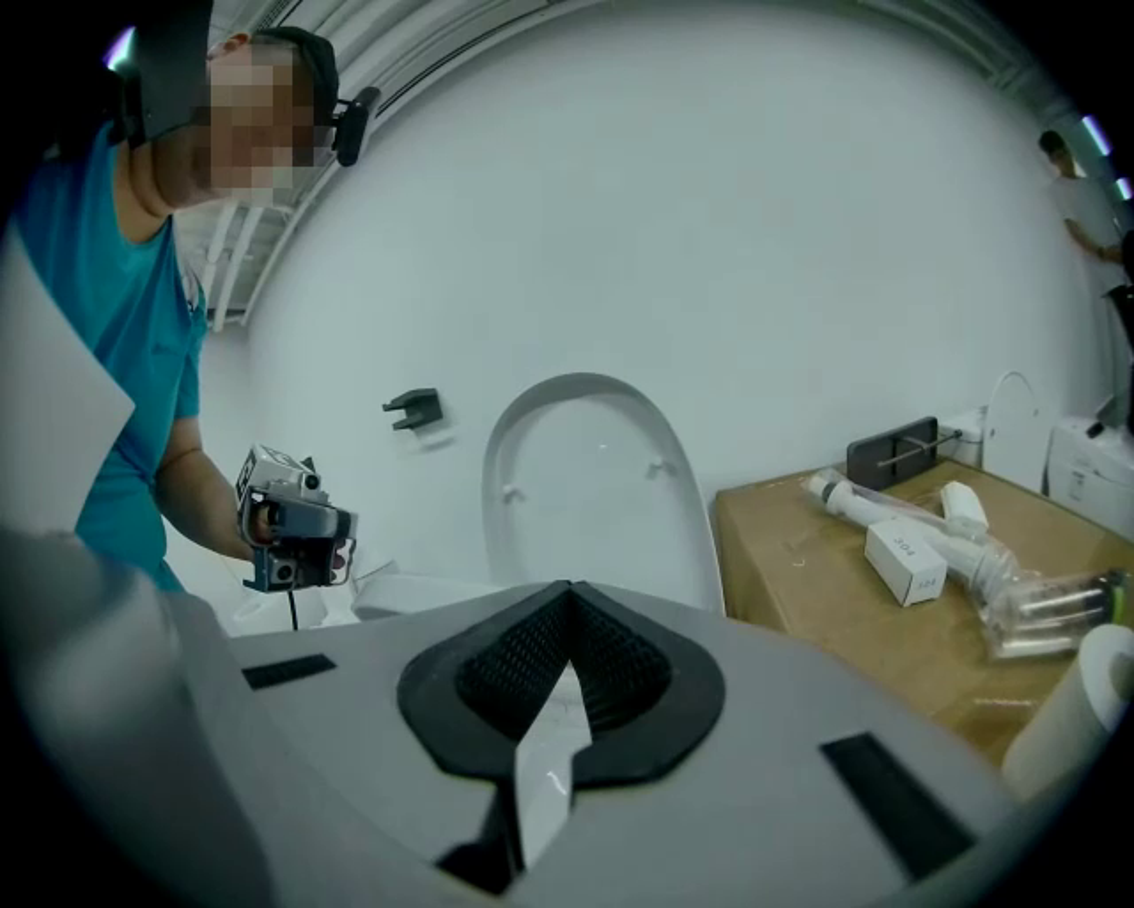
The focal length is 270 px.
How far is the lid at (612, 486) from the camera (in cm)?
44.8
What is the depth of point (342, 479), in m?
1.028
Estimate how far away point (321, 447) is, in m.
1.046
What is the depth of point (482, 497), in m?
0.464
